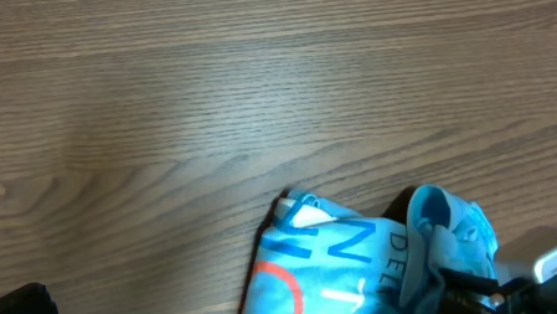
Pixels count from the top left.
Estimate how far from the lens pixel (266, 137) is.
Roughly 32.8 centimetres from the viewpoint.
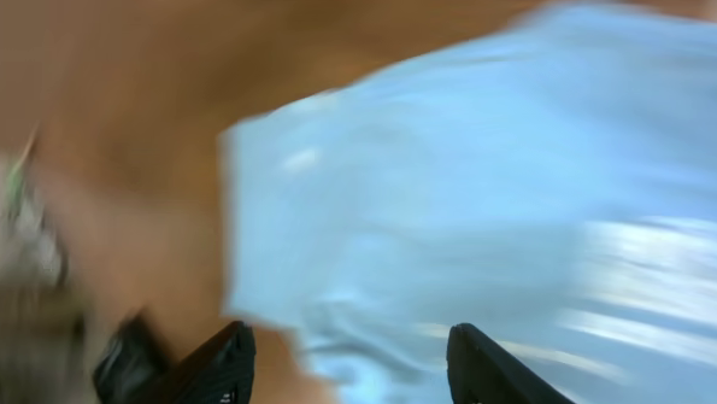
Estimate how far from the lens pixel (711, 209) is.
Roughly 22.3 centimetres from the viewpoint.
